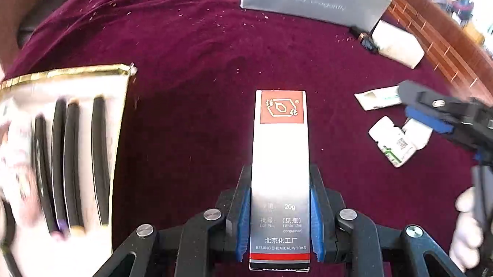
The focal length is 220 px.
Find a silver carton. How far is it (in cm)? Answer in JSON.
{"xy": [279, 161], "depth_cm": 9.7}
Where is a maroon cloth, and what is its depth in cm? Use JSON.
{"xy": [189, 59], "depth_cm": 25.9}
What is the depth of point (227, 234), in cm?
6.8
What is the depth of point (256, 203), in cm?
9.0
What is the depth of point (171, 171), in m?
0.174
